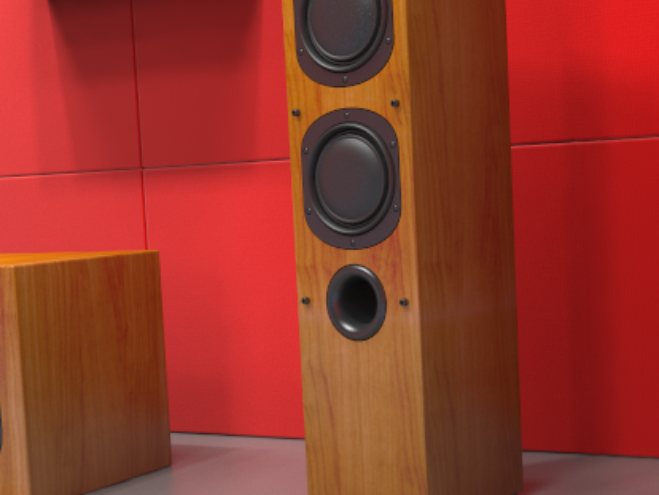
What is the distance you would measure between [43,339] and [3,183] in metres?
0.83

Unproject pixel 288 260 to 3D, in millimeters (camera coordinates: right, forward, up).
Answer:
(-72, 2507, -23)

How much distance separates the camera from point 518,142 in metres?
2.28

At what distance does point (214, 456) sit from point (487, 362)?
684 mm

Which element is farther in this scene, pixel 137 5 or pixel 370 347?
pixel 137 5

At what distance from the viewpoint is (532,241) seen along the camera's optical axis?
228cm

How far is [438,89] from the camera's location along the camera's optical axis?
1813 millimetres

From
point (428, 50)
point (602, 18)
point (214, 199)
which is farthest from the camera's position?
point (214, 199)

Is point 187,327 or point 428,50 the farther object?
point 187,327

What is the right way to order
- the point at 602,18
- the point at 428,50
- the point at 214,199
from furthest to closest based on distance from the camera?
the point at 214,199, the point at 602,18, the point at 428,50

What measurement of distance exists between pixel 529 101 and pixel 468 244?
0.48 meters

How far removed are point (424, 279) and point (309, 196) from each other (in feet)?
0.66

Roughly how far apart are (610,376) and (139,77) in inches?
40.9

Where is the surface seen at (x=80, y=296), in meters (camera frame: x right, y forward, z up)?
(-0.38, 2.14, -0.08)

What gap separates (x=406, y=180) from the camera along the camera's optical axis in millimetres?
1777

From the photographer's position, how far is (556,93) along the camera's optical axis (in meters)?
2.24

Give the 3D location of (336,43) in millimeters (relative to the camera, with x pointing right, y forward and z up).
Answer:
(9, 1827, 260)

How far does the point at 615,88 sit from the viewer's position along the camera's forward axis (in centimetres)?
219

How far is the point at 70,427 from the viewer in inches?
83.2

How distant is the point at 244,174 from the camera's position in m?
2.54

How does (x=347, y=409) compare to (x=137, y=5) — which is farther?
(x=137, y=5)

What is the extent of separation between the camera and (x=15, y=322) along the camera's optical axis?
202cm

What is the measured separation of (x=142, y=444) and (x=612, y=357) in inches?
30.0
